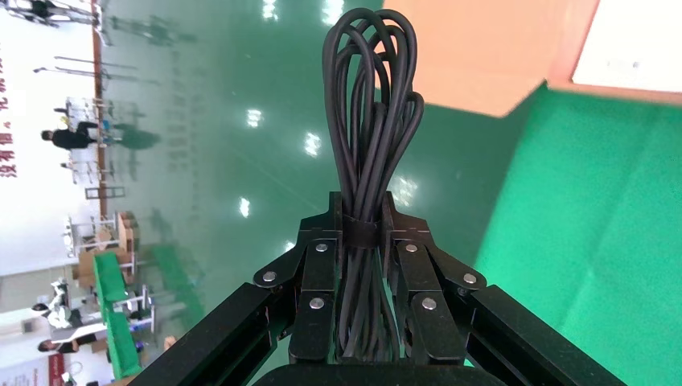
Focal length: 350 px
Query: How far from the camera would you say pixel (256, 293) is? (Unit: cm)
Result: 10.2 centimetres from the camera.
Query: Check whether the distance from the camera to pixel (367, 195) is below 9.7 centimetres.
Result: no
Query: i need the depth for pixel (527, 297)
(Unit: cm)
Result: It's 41.5 centimetres away.
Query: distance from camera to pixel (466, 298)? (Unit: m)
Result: The camera is 0.104 metres from pixel (466, 298).
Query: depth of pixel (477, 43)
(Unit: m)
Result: Close to 0.410 metres.
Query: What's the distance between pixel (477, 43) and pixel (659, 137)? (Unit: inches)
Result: Somewhere around 8.1 inches.
